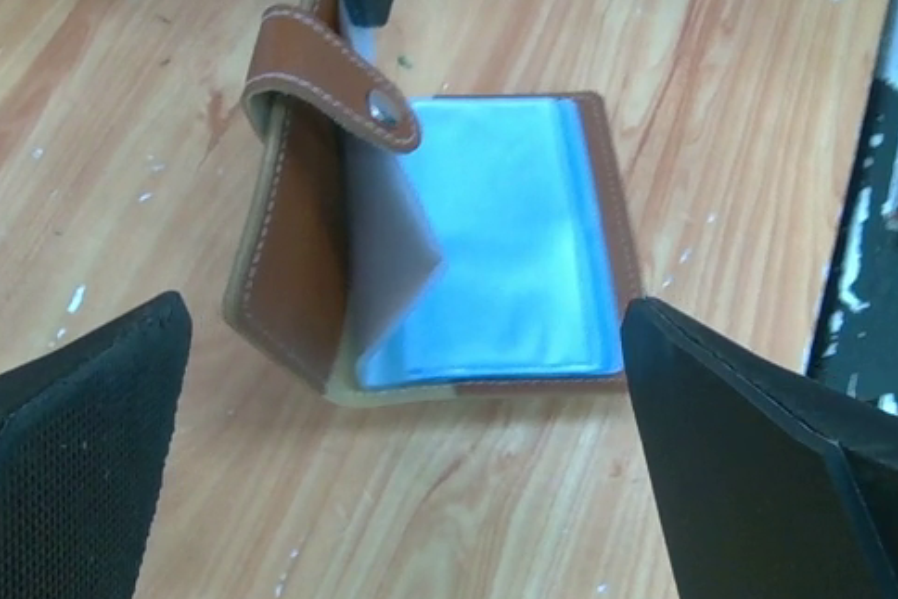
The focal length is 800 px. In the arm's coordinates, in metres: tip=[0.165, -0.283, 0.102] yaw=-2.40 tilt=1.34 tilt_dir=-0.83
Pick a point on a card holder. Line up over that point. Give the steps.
Card holder: pixel (409, 254)
Where the gripper would land: (406, 399)
Offset right in the image ≈ 0.001 m
Offset up in the image ≈ 0.018 m
Image right, in the arm's axes = (cos(yaw), sin(yaw)) = (cos(-2.40), sin(-2.40)) = (-0.737, -0.675)
Image up, in the arm's axes = (-sin(yaw), cos(yaw)) = (0.675, -0.737)
Move = offset right * image right + offset up * image up = 0.001 * (-0.737, -0.675) + 0.018 * (0.675, -0.737) = (0.011, -0.014) m
Target = tip + move = (0.165, -0.283) + (0.011, -0.014) = (0.176, -0.297) m
Length of the move = sqrt(0.011^2 + (-0.014)^2) = 0.018 m
Lined up already (within 0.02 m)? 0.018 < 0.02, so yes
